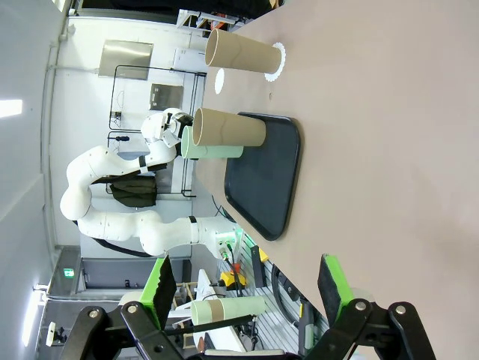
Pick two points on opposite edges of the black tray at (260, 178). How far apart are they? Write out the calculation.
Physical size ≈ 26.2 cm
Opposite edges: (252, 225), (269, 116)
Size in the image = √((269 - 252)² + (225 - 116)²) = 110 px
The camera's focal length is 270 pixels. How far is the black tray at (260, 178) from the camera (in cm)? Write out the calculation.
Depth = focal length · physical size / size in the image = 270 · 26.2 / 110 = 64.3 cm
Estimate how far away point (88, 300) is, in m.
3.407
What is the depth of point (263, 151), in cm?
63.2
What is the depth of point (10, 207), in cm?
224.3
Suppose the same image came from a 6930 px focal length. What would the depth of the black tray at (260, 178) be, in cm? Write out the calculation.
Depth = focal length · physical size / size in the image = 6930 · 26.2 / 110 = 1650.6 cm
